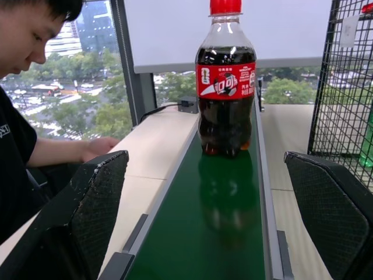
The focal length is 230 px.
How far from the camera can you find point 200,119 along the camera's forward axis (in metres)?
0.262

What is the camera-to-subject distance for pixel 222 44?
0.718ft

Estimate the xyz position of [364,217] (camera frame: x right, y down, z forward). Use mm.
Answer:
(45, 20, 58)

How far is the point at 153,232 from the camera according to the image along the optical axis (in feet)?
0.517

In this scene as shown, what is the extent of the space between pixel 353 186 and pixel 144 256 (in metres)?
0.120

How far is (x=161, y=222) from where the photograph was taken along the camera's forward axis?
0.543ft

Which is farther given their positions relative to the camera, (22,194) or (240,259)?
(22,194)

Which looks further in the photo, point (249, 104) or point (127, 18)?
point (127, 18)

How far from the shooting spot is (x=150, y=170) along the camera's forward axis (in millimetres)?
367

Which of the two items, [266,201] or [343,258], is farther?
[266,201]

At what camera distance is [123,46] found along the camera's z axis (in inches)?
32.72

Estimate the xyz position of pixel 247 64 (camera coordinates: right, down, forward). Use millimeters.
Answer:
(59, -74, 221)

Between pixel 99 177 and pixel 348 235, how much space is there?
0.073 m

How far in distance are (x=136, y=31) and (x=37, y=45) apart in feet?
1.426

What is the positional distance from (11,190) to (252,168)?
0.563 metres

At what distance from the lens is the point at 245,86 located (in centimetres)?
22.9

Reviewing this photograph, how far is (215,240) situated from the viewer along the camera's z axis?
146 millimetres
